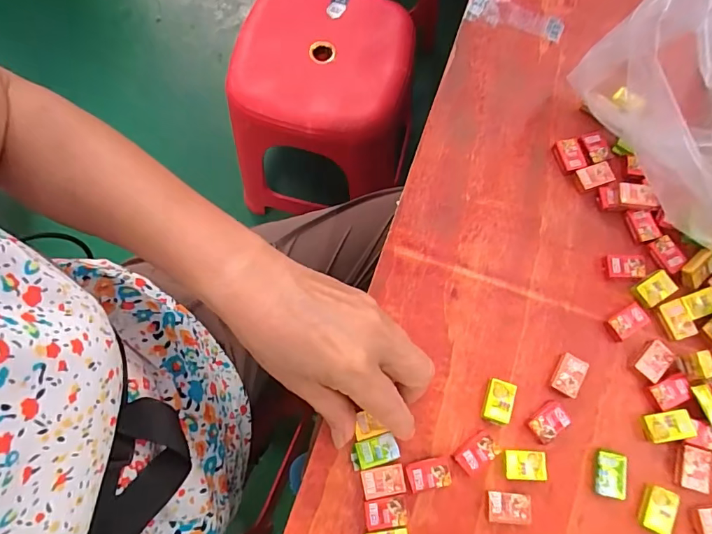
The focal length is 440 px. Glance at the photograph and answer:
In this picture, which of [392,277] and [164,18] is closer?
[392,277]

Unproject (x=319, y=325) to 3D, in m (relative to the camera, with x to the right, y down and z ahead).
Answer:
(-0.019, 0.031, 0.231)

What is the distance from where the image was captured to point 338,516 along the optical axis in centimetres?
27.3

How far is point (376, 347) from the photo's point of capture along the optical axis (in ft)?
0.76

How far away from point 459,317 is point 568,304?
7.8cm

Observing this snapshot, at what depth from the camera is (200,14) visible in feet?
3.66

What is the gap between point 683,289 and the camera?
1.014 feet

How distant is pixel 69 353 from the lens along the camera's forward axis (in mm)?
212

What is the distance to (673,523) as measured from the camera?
26.7cm

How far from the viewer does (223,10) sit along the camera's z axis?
1.13 meters

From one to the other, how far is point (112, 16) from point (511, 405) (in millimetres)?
1465

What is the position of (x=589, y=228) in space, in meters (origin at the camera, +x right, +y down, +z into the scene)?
(0.172, -0.028, 0.325)

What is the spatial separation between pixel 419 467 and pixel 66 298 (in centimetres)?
22.1

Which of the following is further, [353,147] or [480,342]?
[353,147]

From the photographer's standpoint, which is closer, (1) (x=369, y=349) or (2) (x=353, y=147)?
(1) (x=369, y=349)

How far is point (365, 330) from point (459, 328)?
99 mm

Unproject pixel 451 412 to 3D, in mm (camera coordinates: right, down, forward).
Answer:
(63, 95, 290)

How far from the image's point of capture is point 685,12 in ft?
0.96

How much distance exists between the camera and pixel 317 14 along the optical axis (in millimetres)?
735

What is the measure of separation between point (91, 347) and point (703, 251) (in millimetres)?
390

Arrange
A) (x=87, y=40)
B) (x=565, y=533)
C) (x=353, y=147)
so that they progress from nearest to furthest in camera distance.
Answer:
(x=565, y=533) → (x=353, y=147) → (x=87, y=40)

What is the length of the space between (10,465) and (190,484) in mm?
146

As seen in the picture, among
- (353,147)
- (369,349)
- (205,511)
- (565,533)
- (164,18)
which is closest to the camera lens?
(369,349)
